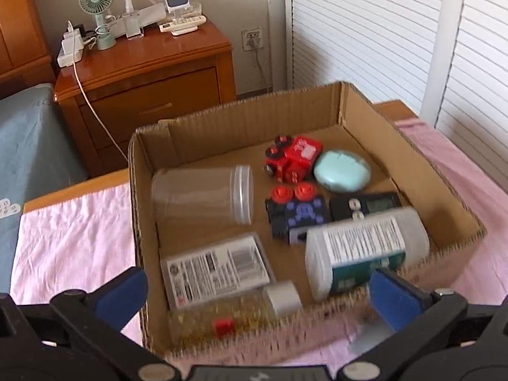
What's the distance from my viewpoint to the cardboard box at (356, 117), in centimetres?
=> approximately 38.8 cm
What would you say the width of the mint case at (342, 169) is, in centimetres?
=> approximately 5.8 cm
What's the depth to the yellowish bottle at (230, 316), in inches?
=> approximately 8.7 in
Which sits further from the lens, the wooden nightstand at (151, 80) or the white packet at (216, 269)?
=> the wooden nightstand
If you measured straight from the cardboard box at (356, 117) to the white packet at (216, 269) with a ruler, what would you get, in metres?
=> approximately 0.237 m
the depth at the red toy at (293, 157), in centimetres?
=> approximately 34.8 cm
